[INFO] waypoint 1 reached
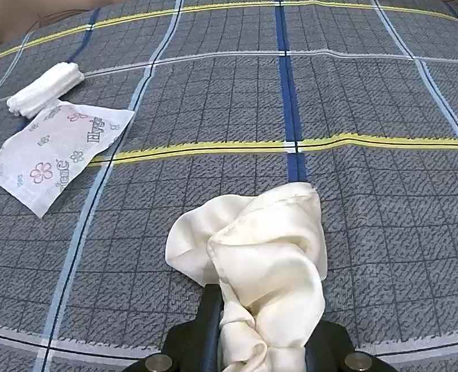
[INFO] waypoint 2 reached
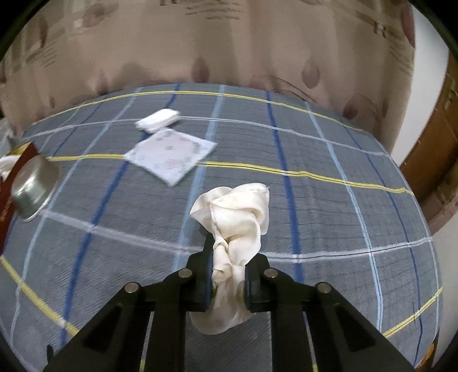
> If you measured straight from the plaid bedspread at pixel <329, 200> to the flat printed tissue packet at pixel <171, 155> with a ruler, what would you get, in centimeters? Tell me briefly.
Looks like 20.2 cm.
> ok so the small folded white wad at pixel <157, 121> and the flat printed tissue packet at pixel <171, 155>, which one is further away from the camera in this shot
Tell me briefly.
Probably the small folded white wad.
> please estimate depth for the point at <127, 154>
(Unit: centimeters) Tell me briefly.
The point at <127, 154> sits about 21.2 cm away.
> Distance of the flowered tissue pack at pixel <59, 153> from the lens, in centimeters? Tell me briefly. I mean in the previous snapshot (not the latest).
The flowered tissue pack at pixel <59, 153> sits about 18.5 cm away.
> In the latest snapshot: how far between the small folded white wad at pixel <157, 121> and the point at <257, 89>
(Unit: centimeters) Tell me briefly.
Around 26.0 cm, point to point.
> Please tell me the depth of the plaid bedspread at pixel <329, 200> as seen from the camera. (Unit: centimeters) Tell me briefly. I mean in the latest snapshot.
About 19.5 cm from the camera.
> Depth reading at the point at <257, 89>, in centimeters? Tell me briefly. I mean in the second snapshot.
Close to 36.7 cm.
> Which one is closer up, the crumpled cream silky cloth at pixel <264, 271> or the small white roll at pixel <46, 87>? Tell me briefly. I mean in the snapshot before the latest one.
The crumpled cream silky cloth, by the look of it.
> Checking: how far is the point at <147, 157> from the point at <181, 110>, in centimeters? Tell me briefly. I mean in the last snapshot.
roughly 15.0 cm
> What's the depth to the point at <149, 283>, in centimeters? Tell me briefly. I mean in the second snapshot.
The point at <149, 283> sits about 12.3 cm away.
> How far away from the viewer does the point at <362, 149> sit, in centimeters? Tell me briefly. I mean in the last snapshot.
The depth is 29.1 cm.
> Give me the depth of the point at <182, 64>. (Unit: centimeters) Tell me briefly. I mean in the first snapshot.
Looks like 26.2 cm.
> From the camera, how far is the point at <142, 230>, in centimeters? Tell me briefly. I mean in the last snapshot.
Around 15.2 cm.
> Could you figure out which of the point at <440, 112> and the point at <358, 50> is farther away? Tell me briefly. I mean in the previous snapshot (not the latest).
The point at <358, 50> is farther.
